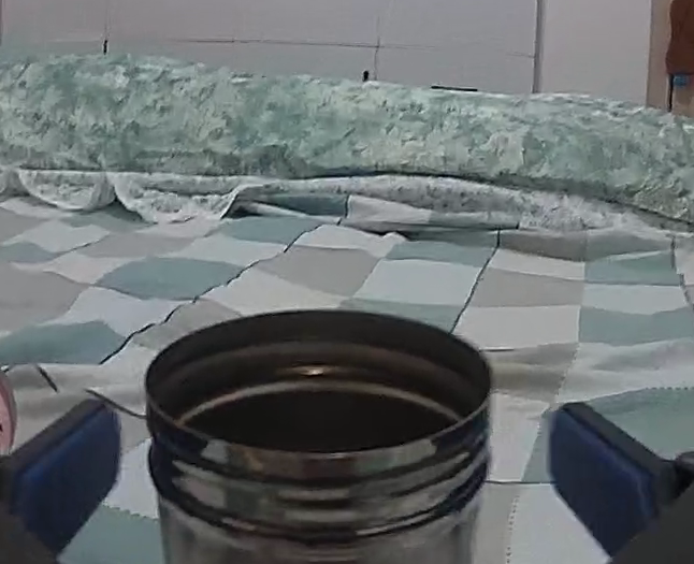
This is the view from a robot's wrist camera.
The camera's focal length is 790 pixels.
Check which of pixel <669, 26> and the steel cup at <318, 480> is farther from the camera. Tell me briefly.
Pixel <669, 26> is deeper.
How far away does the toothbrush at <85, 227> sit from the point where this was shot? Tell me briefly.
I don't see the toothbrush anywhere in the frame.
